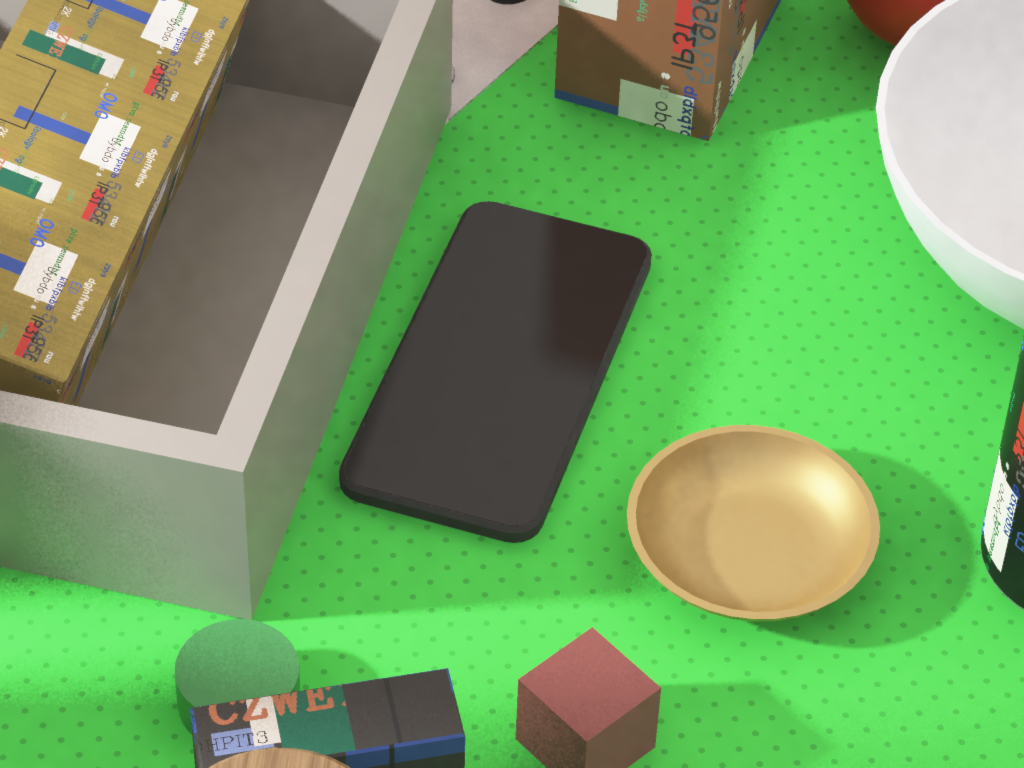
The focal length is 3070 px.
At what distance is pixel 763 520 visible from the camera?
104.7 centimetres

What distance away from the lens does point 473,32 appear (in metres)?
1.22

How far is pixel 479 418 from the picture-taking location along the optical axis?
3.510 feet

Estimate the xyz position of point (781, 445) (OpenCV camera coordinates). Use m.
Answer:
(0.093, 0.021, 1.056)

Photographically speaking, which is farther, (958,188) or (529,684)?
(958,188)

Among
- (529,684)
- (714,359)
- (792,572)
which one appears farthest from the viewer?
(714,359)

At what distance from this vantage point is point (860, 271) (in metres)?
1.14

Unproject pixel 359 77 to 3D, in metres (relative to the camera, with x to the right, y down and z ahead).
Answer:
(-0.058, -0.117, 1.170)

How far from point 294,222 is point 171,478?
0.628ft

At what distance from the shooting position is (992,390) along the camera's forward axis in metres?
1.10

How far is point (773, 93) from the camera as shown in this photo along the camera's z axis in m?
1.20

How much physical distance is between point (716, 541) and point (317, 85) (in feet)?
0.86

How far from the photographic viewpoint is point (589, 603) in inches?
40.40

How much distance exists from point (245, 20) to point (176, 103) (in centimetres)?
9.3

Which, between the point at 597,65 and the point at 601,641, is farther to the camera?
the point at 597,65

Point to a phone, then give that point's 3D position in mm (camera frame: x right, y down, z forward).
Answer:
(497, 372), at (-5, -4, 1085)

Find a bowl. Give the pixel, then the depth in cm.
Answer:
[753, 522], 104.6 cm

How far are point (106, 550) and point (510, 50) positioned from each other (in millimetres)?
306

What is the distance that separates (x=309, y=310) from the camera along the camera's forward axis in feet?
3.31
